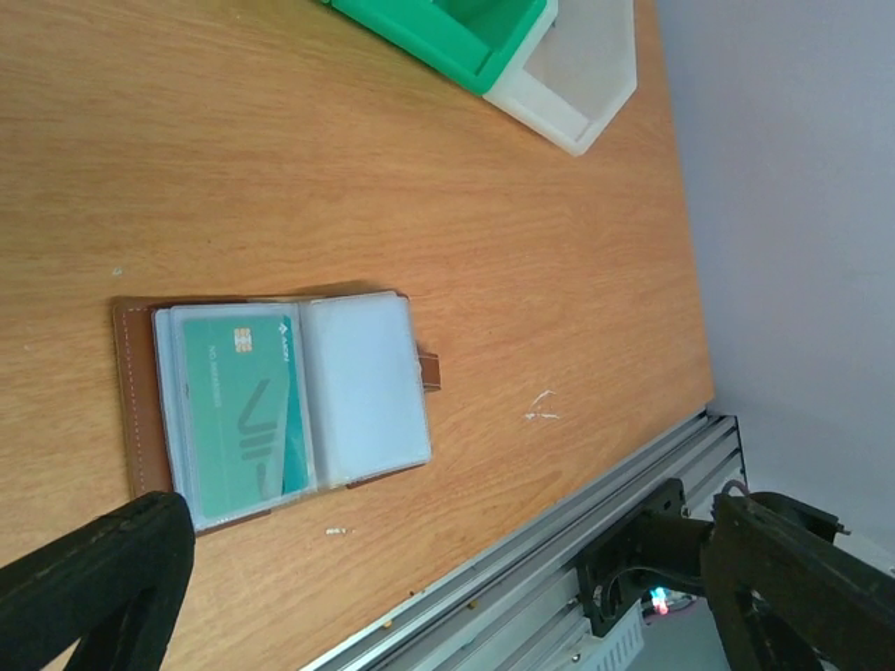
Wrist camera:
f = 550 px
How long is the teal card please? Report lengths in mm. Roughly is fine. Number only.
87
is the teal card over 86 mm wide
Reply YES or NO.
NO.
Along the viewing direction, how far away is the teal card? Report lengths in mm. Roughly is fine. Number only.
248
